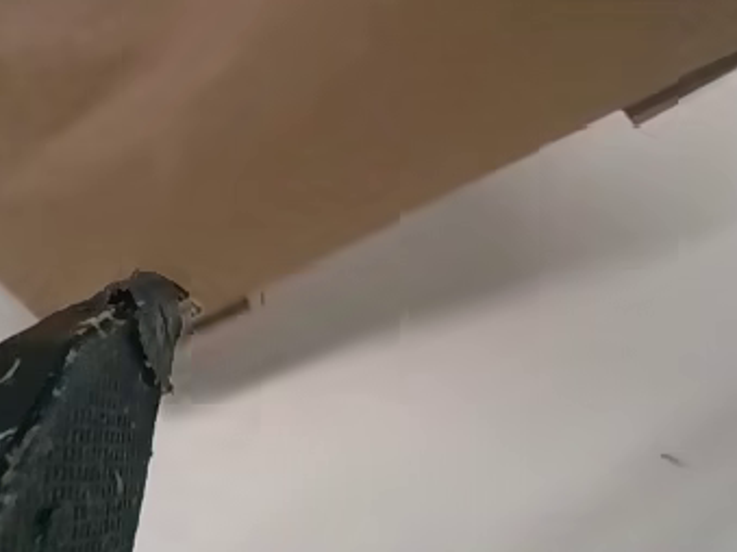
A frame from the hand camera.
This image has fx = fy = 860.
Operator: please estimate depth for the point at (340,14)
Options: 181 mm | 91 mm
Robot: 181 mm
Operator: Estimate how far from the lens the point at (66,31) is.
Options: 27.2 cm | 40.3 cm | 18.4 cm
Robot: 18.4 cm
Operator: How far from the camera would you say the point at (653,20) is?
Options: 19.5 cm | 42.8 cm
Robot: 19.5 cm
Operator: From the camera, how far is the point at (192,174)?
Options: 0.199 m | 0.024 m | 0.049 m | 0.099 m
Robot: 0.199 m
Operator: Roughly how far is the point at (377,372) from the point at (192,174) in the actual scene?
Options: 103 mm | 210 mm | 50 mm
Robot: 103 mm
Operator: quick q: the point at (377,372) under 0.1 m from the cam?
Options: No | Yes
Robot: No
